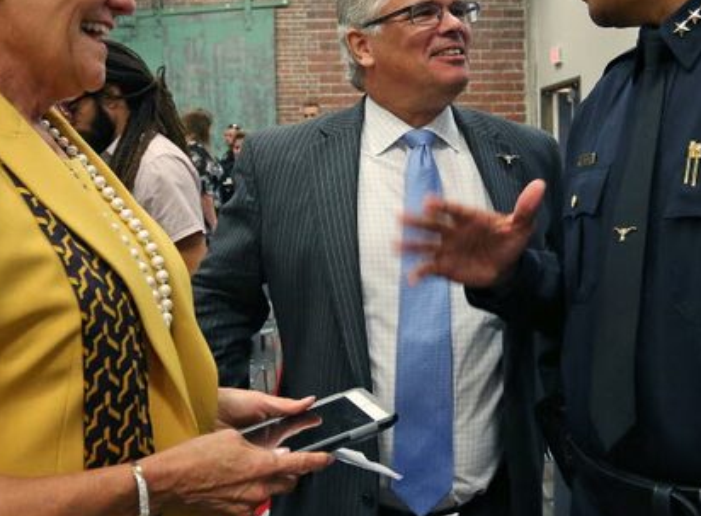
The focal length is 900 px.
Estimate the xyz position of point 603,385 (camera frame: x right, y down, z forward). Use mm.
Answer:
(320, 161, 1127)

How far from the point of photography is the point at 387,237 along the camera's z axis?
5.24 ft

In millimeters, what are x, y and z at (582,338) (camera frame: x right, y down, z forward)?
(319, 109, 1223)

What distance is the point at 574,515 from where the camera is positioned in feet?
4.36

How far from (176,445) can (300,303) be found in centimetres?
63

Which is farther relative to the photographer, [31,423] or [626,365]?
[626,365]

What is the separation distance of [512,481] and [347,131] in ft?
2.28

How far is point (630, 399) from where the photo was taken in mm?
1090

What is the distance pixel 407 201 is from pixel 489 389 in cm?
36

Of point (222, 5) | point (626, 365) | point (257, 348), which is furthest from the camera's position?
point (222, 5)

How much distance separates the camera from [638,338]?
3.65 feet

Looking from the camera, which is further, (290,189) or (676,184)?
(290,189)

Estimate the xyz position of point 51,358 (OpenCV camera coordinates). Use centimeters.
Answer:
(-30, 10, 90)

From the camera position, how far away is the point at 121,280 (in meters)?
0.97

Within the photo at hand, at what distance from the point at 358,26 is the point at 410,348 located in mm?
663

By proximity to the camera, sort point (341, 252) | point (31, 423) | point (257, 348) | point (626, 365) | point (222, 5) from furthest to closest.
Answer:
point (222, 5)
point (257, 348)
point (341, 252)
point (626, 365)
point (31, 423)

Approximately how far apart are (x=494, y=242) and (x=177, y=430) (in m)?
0.52

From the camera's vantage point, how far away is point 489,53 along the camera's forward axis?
354 inches

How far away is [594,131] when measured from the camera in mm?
1389

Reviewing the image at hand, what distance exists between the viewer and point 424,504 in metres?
1.47

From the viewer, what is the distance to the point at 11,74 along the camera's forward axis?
1021 mm

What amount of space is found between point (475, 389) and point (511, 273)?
30 centimetres
